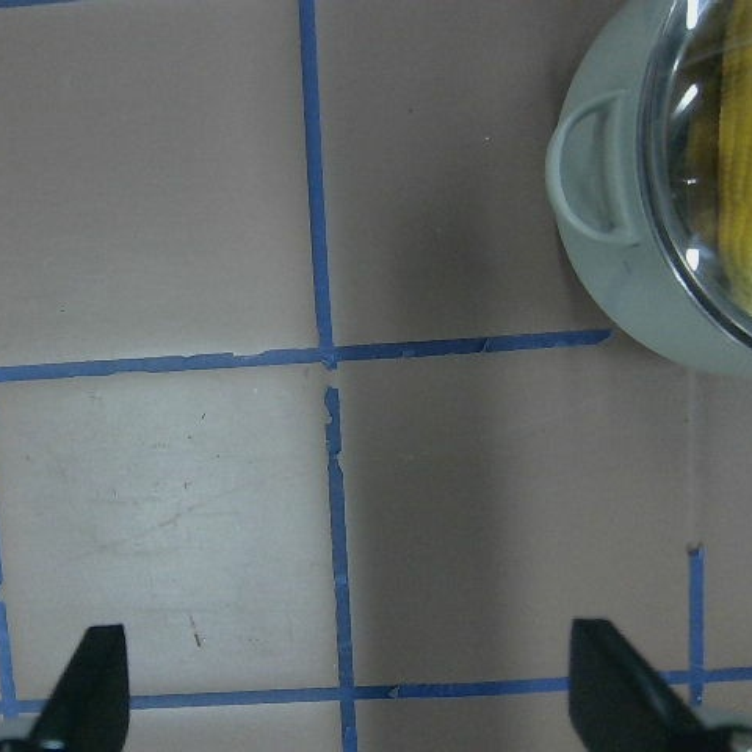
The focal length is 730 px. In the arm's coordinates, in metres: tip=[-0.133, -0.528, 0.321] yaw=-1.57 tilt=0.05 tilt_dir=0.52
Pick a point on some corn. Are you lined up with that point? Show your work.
Corn: pixel (749, 149)
Where the gripper would land: (320, 430)
Gap right in the picture ≈ 0.224 m
Gap up in the picture ≈ 0.154 m
Picture right, in the arm's axes = (cos(yaw), sin(yaw)) = (cos(-1.57), sin(-1.57)) = (0.001, -1.000)
Picture up, in the arm's axes = (-sin(yaw), cos(yaw)) = (1.000, 0.001)
Move = gap right × picture right + gap up × picture up = 0.224 × (0.001, -1.000) + 0.154 × (1.000, 0.001) = (0.154, -0.224) m
Goal = tip + move = (-0.133, -0.528) + (0.154, -0.224) = (0.021, -0.752) m
Distance to move = √(0.154² + (-0.224)²) = 0.272 m
Lined up (within 0.02 m)? 0.272 ≥ 0.02, so no
